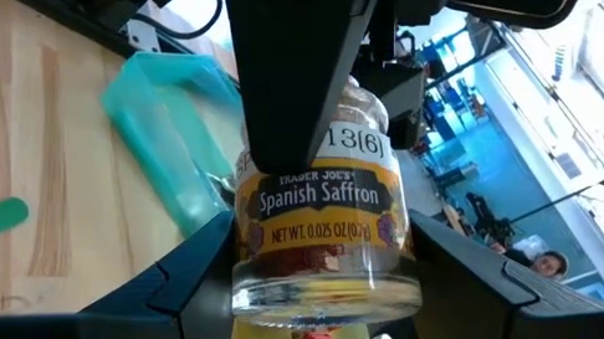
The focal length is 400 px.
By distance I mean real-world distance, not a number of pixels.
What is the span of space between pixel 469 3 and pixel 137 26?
1.509 ft

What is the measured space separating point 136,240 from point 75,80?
6.91 inches

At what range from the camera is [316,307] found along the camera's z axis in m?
0.082

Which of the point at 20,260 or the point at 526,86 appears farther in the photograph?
the point at 526,86

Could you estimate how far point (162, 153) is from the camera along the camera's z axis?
0.416 m

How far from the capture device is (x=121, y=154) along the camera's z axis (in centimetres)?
40.6

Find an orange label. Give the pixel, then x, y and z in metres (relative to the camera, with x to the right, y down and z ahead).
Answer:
(320, 206), at (0.004, 0.008, 0.083)

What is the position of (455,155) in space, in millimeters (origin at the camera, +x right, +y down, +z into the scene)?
(1550, -139, 4161)

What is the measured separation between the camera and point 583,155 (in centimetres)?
371.1

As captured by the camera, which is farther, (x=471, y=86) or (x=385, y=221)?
(x=471, y=86)

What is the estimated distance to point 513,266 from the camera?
0.252 ft

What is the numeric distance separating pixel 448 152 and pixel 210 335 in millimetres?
4393

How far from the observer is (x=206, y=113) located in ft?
1.960

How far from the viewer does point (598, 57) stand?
12.048 ft

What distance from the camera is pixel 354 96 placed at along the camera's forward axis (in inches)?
3.85

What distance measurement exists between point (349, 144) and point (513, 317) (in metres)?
0.044

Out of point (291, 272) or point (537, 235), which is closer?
point (291, 272)

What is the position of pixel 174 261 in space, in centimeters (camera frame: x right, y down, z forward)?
(-2.4, 1.7, 7.6)
